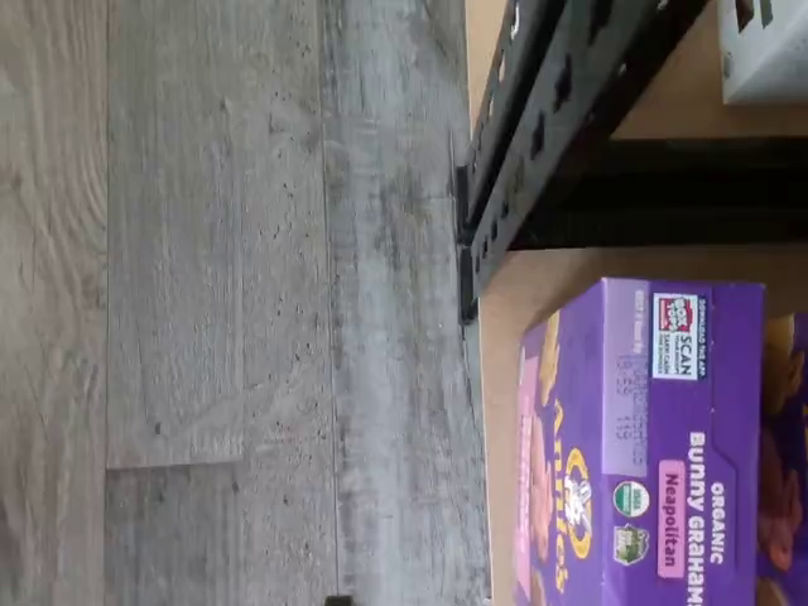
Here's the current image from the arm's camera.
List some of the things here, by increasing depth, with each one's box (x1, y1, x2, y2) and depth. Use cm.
purple snack box: [514, 279, 764, 606]; 22.0 cm
black metal shelving unit: [453, 0, 808, 322]; 22.8 cm
white plastic basket: [718, 0, 808, 105]; 39.1 cm

